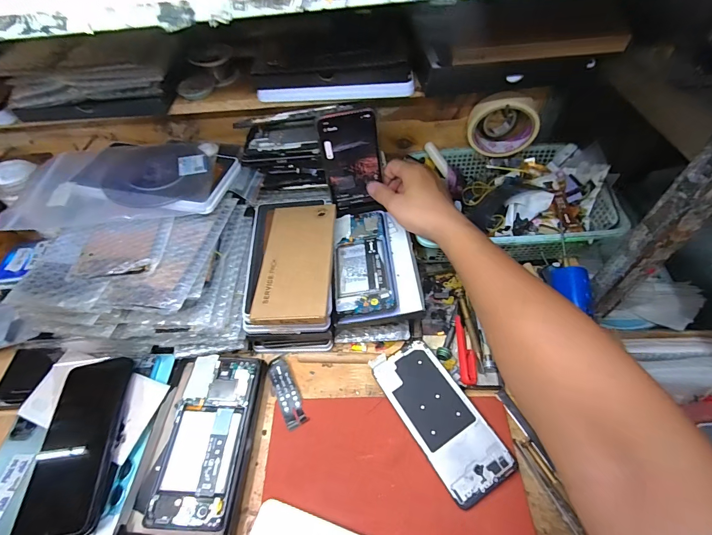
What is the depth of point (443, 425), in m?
0.36
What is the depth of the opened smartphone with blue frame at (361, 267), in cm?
44.1
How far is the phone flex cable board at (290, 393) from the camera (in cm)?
40.4
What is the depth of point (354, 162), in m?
0.45
